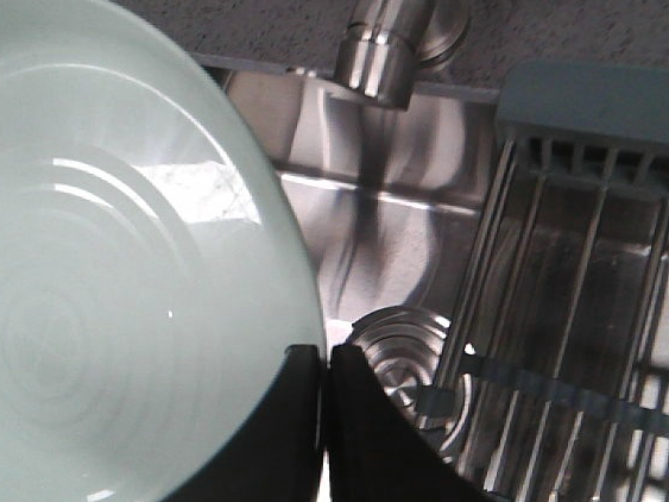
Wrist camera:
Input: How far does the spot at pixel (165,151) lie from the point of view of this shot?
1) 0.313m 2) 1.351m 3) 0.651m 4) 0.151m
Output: 4
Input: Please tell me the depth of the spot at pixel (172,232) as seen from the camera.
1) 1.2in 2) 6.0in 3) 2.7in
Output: 2
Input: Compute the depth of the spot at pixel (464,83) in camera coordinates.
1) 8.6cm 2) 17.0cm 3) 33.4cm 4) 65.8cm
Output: 3
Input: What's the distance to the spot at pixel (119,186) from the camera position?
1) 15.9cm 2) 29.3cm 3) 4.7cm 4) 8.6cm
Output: 1
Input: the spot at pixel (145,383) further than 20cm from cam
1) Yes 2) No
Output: 2
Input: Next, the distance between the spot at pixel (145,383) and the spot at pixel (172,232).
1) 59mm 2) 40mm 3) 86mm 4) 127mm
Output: 2
